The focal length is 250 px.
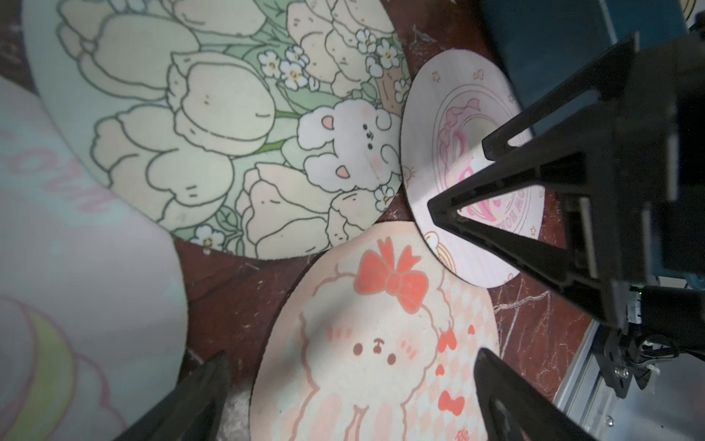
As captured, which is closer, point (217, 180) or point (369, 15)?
point (217, 180)

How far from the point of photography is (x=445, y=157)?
183 millimetres

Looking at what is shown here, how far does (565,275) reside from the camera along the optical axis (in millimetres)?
94

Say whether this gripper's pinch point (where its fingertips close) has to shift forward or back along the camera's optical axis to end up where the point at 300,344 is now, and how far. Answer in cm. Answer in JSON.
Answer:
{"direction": "forward", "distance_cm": 2.9}

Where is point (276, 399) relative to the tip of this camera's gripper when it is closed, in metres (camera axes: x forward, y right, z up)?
(0.022, -0.036, -0.030)

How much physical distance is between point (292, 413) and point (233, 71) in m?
0.158

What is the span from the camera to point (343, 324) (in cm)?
13.5

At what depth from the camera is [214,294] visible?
110mm

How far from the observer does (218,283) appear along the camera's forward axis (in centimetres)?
11.1

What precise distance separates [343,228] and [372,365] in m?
0.075

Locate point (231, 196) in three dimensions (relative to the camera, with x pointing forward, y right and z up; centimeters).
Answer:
(11.5, -5.6, 1.0)

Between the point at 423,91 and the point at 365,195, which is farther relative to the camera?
the point at 423,91

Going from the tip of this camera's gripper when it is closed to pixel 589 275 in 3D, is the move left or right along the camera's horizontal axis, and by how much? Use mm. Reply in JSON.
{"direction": "right", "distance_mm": 80}

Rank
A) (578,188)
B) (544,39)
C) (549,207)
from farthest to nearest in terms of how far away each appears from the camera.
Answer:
1. (549,207)
2. (544,39)
3. (578,188)

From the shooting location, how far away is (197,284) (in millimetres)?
107

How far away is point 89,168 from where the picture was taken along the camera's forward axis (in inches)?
3.66

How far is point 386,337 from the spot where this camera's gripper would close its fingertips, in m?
0.057

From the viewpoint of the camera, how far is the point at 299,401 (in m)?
0.122

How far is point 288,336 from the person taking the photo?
0.400 feet

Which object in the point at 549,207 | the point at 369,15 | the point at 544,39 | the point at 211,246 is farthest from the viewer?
the point at 549,207

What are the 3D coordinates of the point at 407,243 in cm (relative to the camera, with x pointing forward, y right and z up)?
(16.0, 3.6, -1.5)

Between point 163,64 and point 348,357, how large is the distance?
0.517 ft

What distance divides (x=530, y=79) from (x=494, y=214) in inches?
4.45

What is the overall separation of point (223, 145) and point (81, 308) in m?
0.078

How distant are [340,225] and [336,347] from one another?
0.061 meters

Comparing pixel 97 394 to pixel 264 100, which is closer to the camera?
pixel 97 394

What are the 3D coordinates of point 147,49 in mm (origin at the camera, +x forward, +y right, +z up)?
(104, -86, 67)
